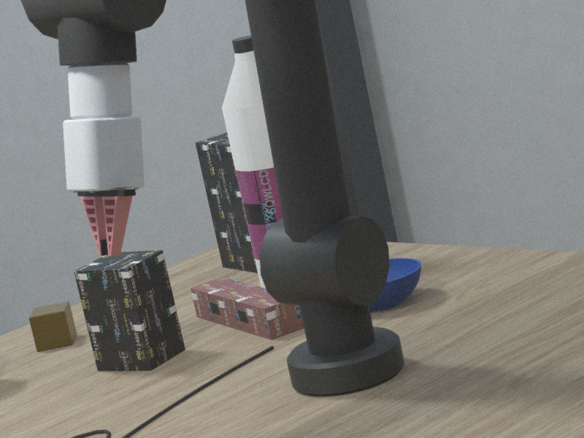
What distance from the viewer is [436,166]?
17.365 feet

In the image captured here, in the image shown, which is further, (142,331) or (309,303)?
(142,331)

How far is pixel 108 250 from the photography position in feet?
5.663

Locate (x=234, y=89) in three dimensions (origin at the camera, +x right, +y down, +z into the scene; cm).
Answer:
(-7.0, -15.7, 235.2)

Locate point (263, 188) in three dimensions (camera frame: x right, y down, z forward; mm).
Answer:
(-35, -37, 2360)

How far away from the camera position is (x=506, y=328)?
80.78 inches

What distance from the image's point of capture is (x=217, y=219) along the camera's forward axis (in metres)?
2.545

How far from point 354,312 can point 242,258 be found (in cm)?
58.2

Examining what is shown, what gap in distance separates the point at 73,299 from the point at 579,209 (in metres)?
1.662

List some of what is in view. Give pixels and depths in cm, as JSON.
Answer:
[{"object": "box", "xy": [245, 308], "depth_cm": 222.5}]

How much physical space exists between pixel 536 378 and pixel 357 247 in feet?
0.724

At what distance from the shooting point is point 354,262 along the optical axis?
193.1cm

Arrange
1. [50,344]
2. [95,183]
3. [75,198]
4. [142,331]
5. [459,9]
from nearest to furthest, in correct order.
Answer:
1. [95,183]
2. [142,331]
3. [50,344]
4. [459,9]
5. [75,198]

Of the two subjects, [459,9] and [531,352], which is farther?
[459,9]

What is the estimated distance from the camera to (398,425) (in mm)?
1825

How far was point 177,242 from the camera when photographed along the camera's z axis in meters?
5.722

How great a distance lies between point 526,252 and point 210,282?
0.383m

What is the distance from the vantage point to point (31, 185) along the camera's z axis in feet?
19.320
